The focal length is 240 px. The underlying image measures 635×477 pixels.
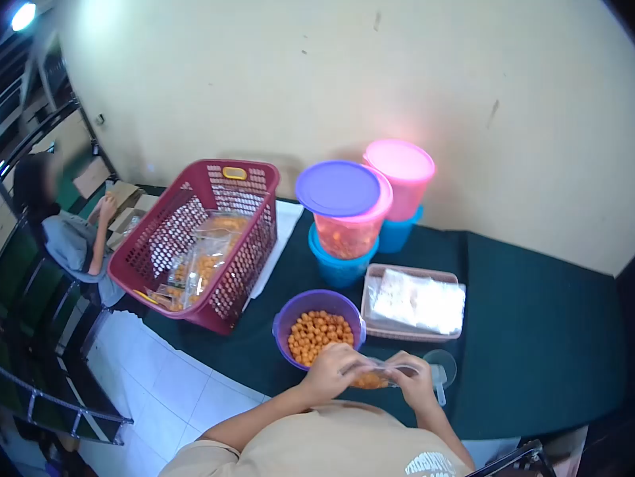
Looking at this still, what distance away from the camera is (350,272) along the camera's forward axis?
744 mm

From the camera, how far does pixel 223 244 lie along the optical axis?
0.707 meters

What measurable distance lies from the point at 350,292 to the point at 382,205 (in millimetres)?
356

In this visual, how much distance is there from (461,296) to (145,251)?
42.38 inches

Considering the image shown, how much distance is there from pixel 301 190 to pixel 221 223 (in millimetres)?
432

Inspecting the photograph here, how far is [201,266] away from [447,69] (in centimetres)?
98.1

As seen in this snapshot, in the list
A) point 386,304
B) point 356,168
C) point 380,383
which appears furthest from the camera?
point 386,304

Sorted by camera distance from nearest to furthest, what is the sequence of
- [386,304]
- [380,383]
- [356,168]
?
1. [380,383]
2. [356,168]
3. [386,304]

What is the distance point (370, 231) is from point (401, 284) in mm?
234

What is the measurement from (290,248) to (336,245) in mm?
357

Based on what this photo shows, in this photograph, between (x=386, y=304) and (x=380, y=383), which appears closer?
(x=380, y=383)

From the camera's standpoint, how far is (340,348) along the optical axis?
386mm

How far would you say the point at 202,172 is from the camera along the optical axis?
860 mm

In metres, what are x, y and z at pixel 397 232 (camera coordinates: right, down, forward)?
(0.264, -0.020, 0.777)

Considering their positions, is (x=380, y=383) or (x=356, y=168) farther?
(x=356, y=168)

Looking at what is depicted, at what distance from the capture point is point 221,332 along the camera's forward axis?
663 millimetres

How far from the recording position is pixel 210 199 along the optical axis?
3.075 feet

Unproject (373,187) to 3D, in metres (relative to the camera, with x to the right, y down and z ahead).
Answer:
(0.136, -0.123, 0.573)

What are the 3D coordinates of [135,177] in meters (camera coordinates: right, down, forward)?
(-1.358, -0.458, 1.399)

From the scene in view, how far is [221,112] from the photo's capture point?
0.940 metres

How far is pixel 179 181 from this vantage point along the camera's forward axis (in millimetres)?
822

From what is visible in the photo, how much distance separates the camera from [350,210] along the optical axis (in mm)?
545
